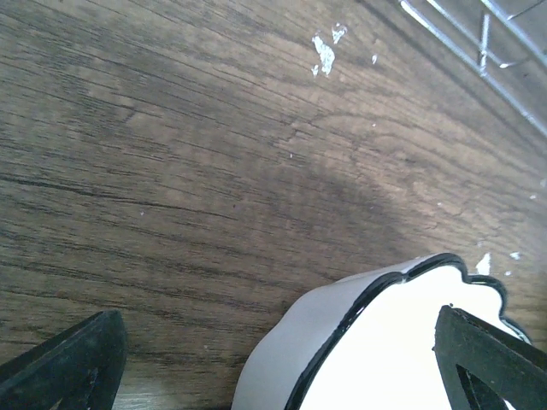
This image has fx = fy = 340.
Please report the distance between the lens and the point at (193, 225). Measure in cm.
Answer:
The point at (193, 225) sits about 11.3 centimeters away.
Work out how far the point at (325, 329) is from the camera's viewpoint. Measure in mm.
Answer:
The depth is 92 millimeters.
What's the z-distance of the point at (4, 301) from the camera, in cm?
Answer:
Approximately 8.5 centimeters.
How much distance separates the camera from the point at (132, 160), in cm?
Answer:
10.3 centimeters or so.
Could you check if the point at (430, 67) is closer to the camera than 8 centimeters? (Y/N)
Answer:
N.
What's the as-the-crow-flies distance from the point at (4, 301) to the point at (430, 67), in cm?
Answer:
Approximately 21.5 centimeters.
